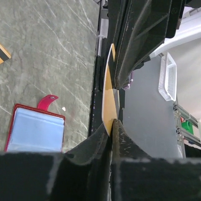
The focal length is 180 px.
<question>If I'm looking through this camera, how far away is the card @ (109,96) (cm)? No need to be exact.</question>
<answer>12</answer>
